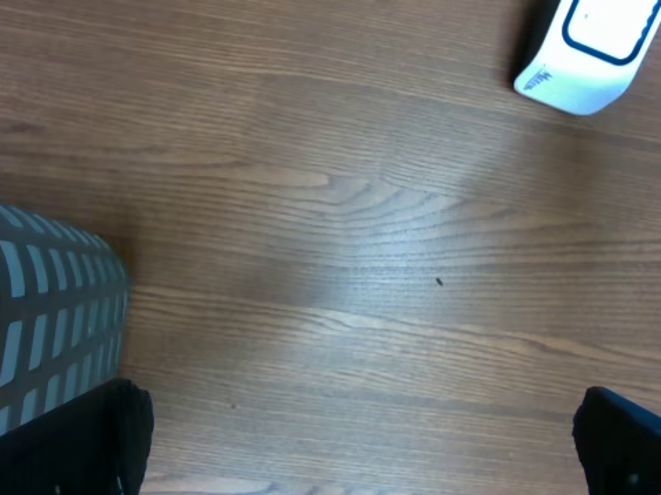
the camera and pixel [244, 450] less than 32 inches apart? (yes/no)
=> yes
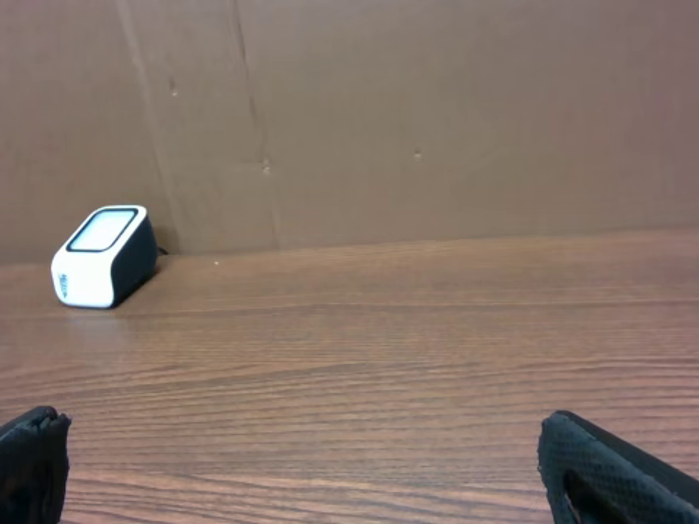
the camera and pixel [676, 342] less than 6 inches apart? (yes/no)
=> no
